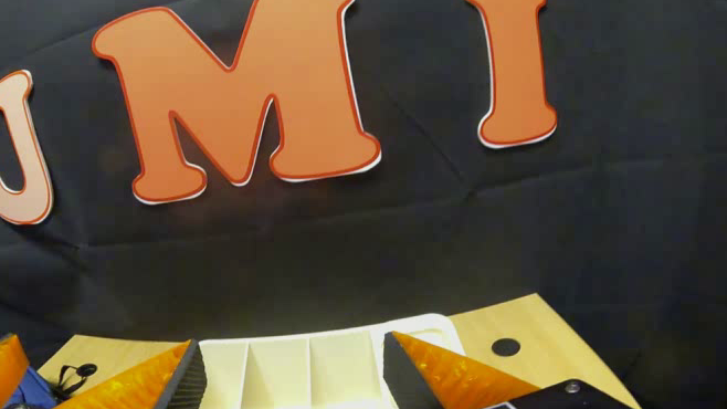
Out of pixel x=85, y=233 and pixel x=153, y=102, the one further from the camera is pixel x=85, y=233.
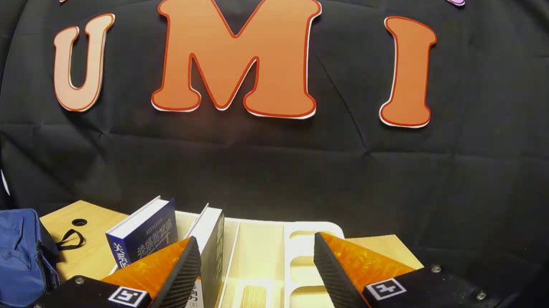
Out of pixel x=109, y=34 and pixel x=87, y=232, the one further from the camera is pixel x=87, y=232.
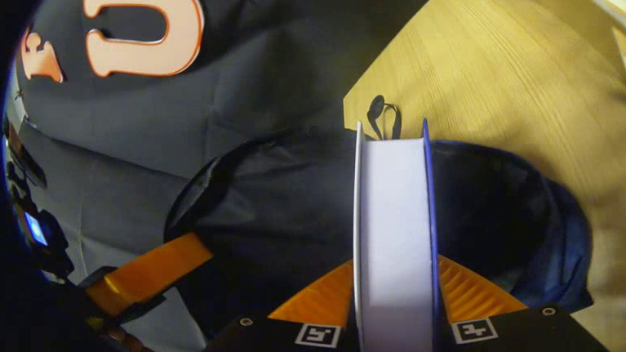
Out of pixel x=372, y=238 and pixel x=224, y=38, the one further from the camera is pixel x=224, y=38.
